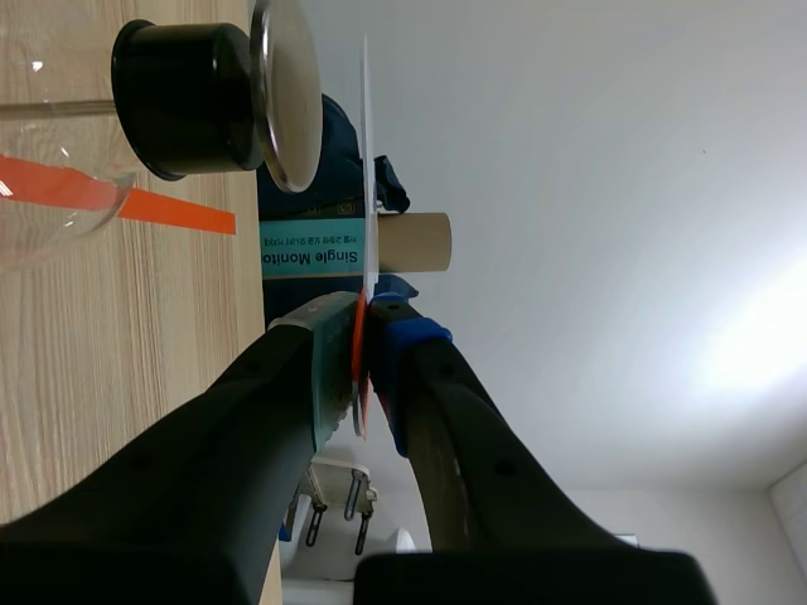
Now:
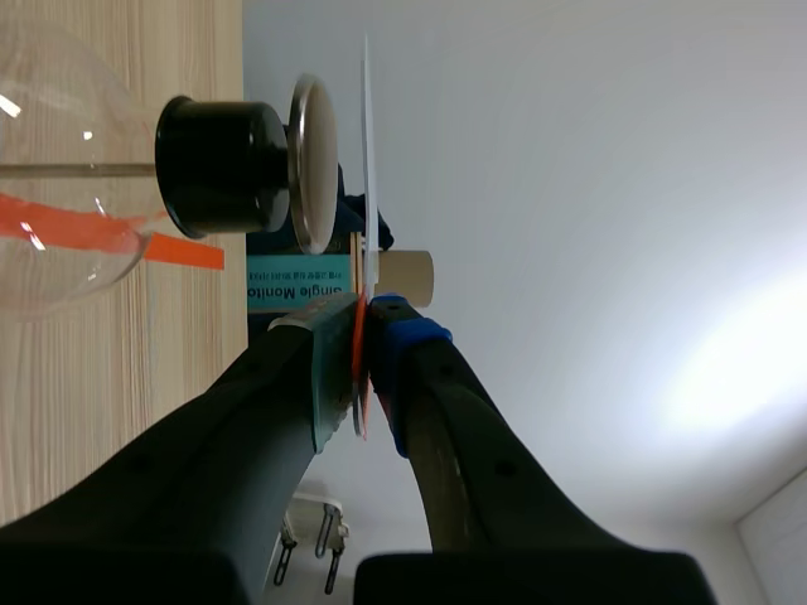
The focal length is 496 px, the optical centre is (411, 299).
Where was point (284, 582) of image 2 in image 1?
[315, 544]
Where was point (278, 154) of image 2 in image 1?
[246, 81]
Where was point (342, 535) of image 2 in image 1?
[370, 499]
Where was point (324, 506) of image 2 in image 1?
[352, 471]
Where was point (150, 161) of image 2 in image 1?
[111, 96]
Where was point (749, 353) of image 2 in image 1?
[785, 316]
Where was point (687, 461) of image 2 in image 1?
[717, 427]
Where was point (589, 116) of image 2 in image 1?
[615, 68]
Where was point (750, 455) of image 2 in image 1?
[784, 421]
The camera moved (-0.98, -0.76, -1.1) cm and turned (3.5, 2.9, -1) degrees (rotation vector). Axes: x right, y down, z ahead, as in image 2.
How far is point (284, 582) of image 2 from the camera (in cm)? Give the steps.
In image 1: (315, 544)
Lens distortion: small
Corrected for the turn = (315, 544) rotated by (-3.5, -2.9, 1) degrees = (280, 584)
Disparity in x = 280 − 284 = -4 px, too small to triangulate
Depth ≈ 230.9 cm
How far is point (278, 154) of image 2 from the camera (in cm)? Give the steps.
In image 1: (246, 81)
Lens distortion: small
Corrected for the turn = (246, 81) rotated by (-3.5, -2.9, 1) degrees = (226, 110)
Disparity in x = 226 − 278 = -52 px
Pixels from centre = 226 − 411 = -185 px
Depth = (focal length × move right − pixels from centre × move ahead) / disparity = (496 × (-0.98) − (-185) × (-1.1)) / (-52) = (-486.08 − 203.5) / (-52) = -689.58 / (-52) = 13.3 cm
